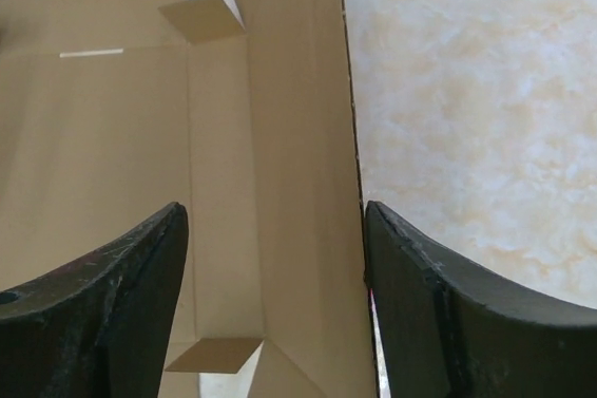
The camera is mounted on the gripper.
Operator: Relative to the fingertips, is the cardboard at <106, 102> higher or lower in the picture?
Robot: Higher.
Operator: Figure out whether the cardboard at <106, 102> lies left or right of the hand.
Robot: Left.
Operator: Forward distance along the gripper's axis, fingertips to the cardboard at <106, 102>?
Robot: ~21.6 cm.
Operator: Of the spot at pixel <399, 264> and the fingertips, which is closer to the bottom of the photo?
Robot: The spot at pixel <399, 264>.
